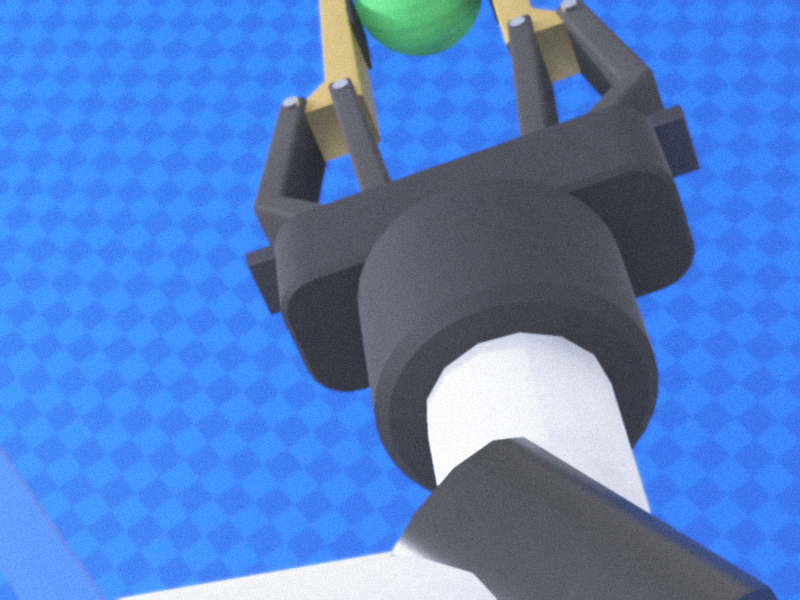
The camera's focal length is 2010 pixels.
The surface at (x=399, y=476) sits 174.4 centimetres from the camera.
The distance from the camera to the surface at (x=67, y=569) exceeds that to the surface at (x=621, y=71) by 9.4 centimetres.
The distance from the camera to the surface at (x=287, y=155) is 54.8 centimetres.
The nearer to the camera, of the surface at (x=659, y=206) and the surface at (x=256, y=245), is the surface at (x=659, y=206).
